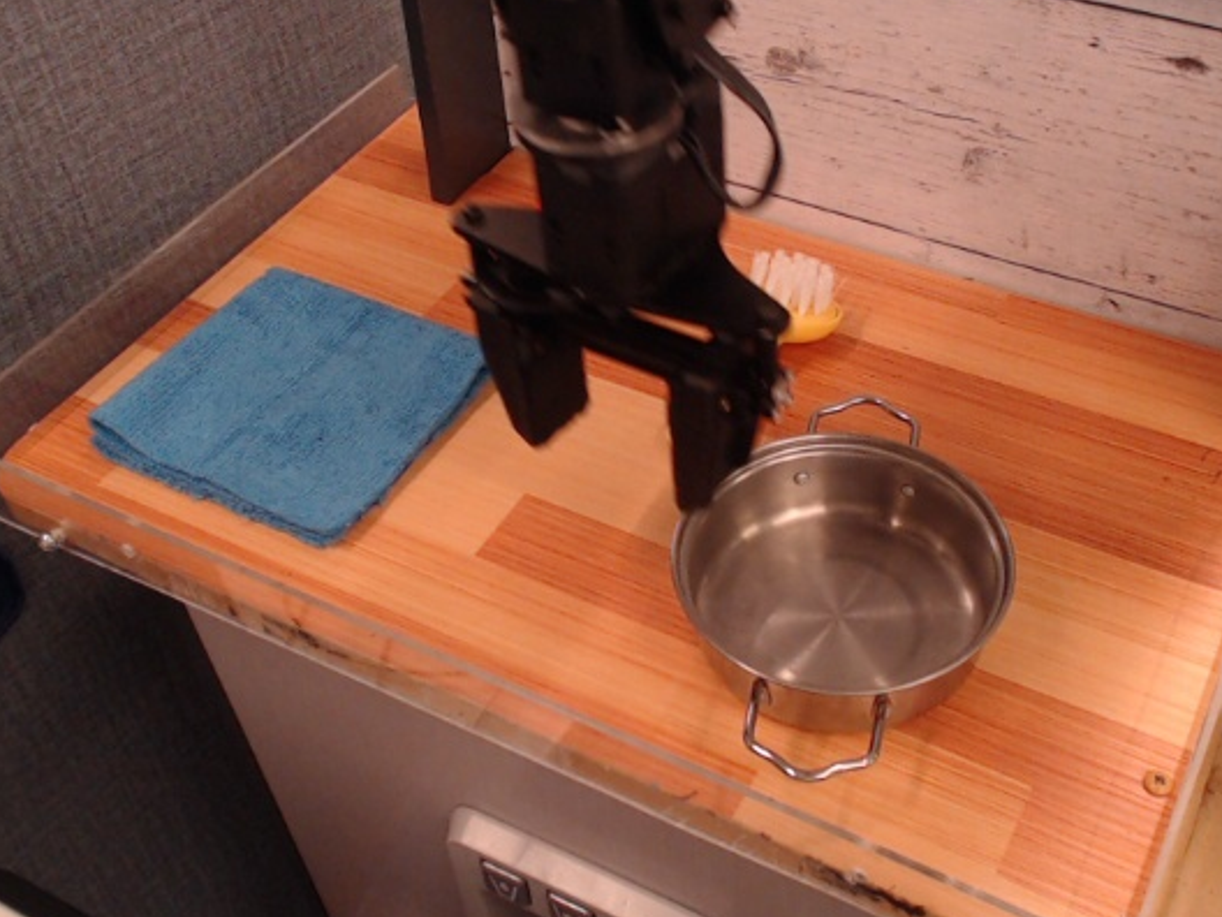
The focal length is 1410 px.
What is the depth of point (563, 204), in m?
0.341
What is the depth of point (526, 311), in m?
0.382
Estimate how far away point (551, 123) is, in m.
0.323
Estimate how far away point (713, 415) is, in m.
0.352
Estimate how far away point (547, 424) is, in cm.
41.0
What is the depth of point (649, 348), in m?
0.365
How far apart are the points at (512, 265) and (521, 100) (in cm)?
6.2
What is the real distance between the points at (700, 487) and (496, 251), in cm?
8.2
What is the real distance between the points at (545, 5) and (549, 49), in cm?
1.0
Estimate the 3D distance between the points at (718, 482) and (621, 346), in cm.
4.7
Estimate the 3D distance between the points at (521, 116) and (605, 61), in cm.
2.8
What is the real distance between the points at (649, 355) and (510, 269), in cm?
4.7
